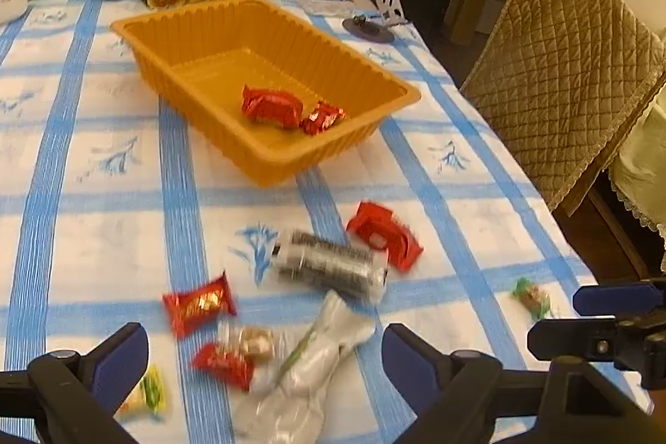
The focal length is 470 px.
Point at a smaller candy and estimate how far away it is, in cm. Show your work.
Position in the image: (189, 311)
Endpoints: (169, 318), (231, 295)
Span in pixels = sqrt((231 - 169)^2 + (318 - 295)^2) = 66 px
True span ≈ 4.5 cm
Depth = focal length * true span / span in pixels = 470 * 4.5 / 66 = 32.0 cm
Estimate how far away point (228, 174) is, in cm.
41.9
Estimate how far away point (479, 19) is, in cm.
274.3
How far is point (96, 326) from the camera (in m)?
0.298
